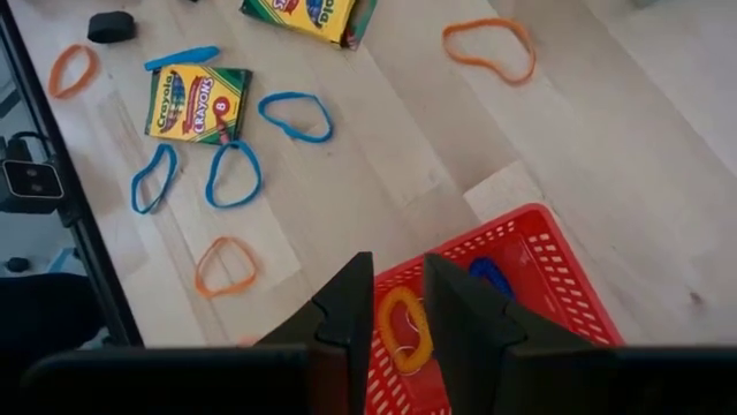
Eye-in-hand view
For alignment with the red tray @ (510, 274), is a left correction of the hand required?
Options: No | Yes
No
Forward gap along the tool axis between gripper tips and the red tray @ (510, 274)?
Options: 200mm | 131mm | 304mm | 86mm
131mm
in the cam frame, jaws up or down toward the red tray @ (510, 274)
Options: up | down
down
